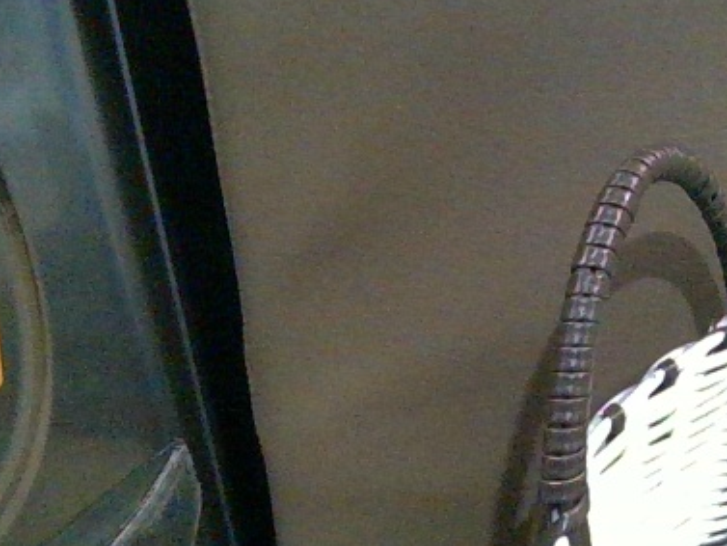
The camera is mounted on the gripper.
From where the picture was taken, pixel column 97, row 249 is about 306 mm away.
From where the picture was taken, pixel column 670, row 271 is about 303 mm away.
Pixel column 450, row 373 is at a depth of 338 mm.
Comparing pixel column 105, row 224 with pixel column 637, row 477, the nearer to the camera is pixel column 637, row 477.
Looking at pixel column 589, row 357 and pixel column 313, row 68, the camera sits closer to pixel column 589, row 357.
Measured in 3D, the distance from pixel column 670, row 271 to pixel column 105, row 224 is 223 mm.
